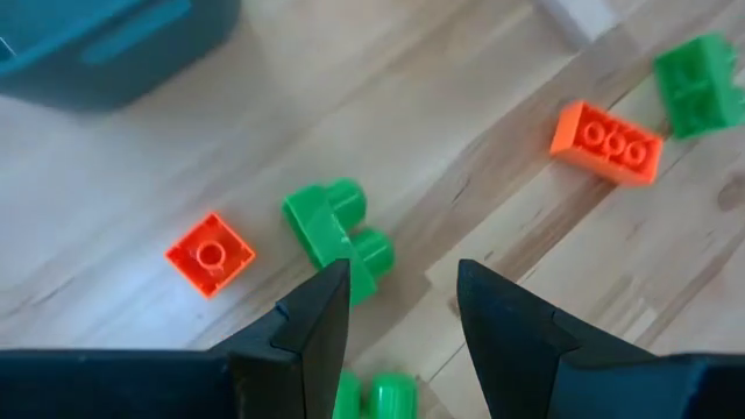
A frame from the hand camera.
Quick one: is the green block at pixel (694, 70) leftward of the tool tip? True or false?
false
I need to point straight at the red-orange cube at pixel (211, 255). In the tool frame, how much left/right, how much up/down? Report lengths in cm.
Move the gripper 9.2 cm to the left and 2.9 cm down.
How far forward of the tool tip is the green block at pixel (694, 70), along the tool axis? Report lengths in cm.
The green block at pixel (694, 70): 17.3 cm.
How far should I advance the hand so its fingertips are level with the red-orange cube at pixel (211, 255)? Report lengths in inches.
Roughly 2.9 in ahead of the tips.
